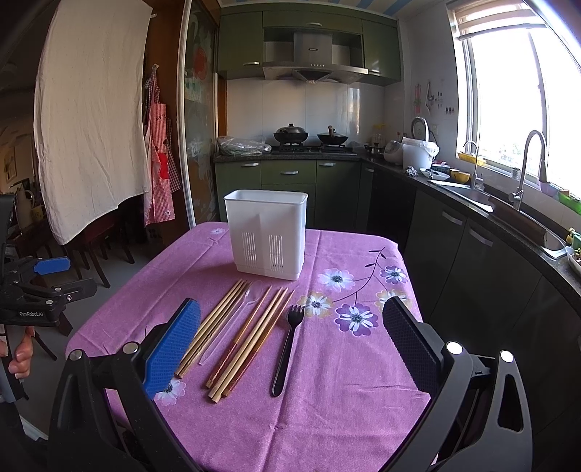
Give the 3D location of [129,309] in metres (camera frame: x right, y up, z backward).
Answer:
(-0.303, -0.133, -0.333)

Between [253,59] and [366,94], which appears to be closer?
[253,59]

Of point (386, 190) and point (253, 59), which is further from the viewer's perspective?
point (253, 59)

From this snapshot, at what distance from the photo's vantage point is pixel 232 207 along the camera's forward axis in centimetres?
38.4

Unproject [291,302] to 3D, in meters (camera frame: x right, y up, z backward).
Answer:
(0.004, -0.108, -0.377)

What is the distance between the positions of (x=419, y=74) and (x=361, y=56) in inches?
22.46

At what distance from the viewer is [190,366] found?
25.0 cm

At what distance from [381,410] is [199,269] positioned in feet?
1.41

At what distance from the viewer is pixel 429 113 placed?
4.577ft

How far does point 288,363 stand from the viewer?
266 millimetres

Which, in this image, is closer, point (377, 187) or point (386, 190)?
point (386, 190)

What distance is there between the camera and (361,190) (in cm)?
186.9

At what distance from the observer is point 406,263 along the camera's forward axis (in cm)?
116.8

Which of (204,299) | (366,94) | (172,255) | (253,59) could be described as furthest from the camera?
(366,94)

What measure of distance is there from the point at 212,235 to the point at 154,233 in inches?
72.60

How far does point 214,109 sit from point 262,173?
789mm

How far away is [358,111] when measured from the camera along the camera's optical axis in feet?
6.82

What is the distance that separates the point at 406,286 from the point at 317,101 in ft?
7.36

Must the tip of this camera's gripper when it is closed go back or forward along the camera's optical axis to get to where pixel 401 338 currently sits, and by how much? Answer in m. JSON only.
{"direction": "back", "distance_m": 0.044}

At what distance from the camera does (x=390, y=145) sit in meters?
1.45

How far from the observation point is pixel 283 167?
6.007 feet

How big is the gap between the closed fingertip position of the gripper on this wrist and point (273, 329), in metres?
0.22

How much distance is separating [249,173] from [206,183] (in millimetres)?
378

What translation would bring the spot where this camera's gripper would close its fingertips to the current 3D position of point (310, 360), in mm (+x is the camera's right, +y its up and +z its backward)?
(28, -127, -141)

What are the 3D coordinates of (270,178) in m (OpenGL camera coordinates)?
(-0.158, 0.526, -1.873)

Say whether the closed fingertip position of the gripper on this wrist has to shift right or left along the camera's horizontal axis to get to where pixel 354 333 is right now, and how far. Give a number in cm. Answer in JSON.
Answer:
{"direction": "right", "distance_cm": 9.9}

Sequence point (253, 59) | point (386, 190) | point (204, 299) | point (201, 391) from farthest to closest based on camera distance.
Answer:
point (253, 59), point (386, 190), point (204, 299), point (201, 391)
